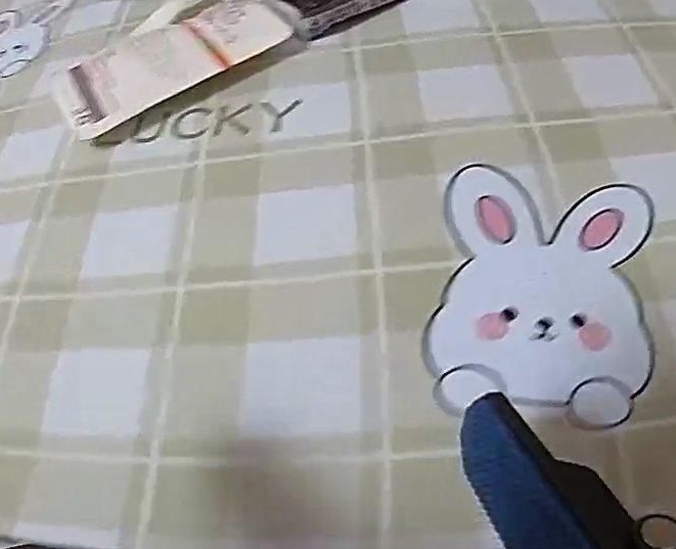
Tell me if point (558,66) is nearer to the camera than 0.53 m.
yes
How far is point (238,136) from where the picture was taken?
25 cm
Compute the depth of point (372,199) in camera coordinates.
22 cm
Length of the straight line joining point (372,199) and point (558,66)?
11 cm
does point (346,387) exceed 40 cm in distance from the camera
no
